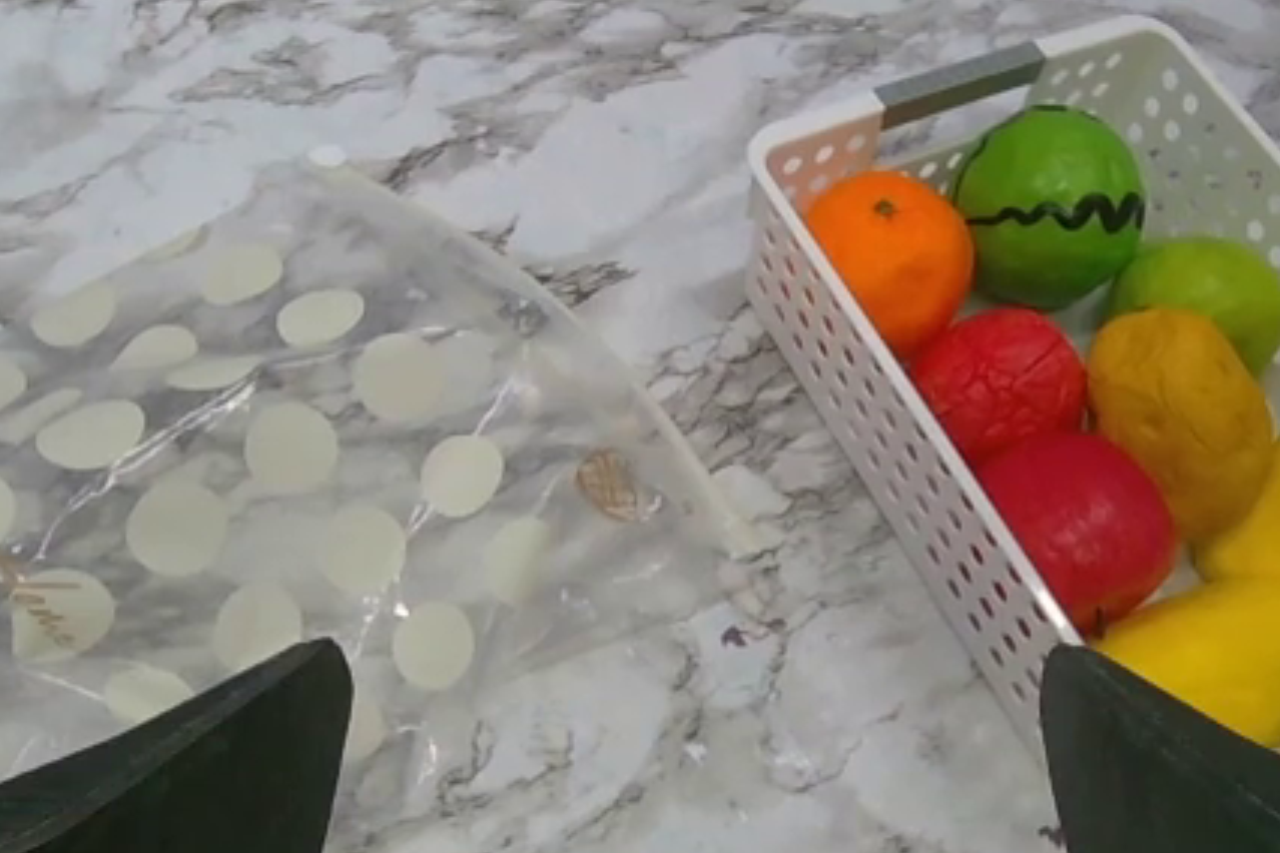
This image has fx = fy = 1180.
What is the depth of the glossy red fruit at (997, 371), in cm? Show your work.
Actual size ≈ 5.2 cm
Endpoints: (977, 313), (1022, 441)
Size in pixels = √((1022 − 977)² + (441 − 313)²) = 136 px
Depth = focal length × actual size / size in pixels = 1180 × 5.2 / 136 = 45.1 cm
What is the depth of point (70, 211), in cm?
48.3
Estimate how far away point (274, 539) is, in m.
0.383
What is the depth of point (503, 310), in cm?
48.5
